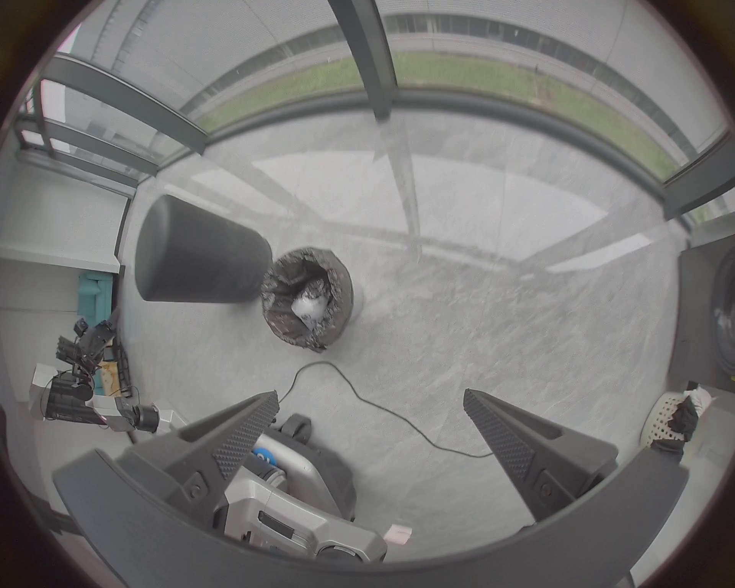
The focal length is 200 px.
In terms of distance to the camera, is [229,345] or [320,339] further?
[229,345]

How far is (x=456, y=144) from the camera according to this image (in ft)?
1.793

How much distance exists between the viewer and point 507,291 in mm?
513

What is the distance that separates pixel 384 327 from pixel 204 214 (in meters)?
0.668

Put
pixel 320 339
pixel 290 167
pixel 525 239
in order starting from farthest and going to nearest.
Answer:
pixel 290 167 → pixel 525 239 → pixel 320 339

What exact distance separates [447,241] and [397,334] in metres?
0.324

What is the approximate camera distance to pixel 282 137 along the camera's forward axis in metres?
0.760

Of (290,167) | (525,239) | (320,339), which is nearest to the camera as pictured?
(320,339)

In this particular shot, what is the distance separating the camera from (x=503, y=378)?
0.503 metres

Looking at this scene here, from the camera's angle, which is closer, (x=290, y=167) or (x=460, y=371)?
(x=460, y=371)

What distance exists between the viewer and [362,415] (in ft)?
2.043

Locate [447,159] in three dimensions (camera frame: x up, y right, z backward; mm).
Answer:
(452, 269, -558)

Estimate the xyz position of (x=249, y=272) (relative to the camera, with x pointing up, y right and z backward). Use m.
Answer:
(0.079, -0.422, -0.641)

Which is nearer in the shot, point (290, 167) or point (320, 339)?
point (320, 339)

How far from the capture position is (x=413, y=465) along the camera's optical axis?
0.562 metres

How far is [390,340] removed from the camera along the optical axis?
608mm

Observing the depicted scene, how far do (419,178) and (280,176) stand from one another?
590 mm

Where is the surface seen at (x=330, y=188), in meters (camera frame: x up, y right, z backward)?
(0.396, -0.137, -0.676)

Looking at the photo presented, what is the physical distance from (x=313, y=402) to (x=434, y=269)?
0.638 meters

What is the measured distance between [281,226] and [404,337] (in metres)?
0.626

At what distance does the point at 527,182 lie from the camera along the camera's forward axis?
0.485 m

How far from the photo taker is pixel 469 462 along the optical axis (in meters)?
0.508

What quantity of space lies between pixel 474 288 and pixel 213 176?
150.1 centimetres
